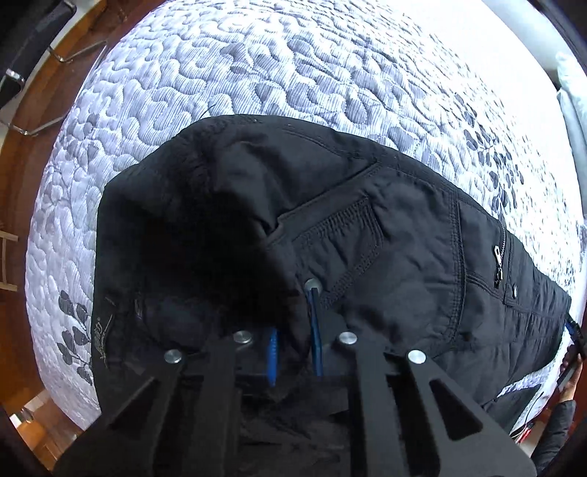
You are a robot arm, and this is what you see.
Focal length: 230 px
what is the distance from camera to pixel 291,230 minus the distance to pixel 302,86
My estimate is -1.1 inches.

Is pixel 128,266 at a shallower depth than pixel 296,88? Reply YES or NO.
YES

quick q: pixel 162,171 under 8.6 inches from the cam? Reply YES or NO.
YES

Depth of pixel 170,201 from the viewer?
4.7 inches from the camera.

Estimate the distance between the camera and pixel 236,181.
Around 4.6 inches.

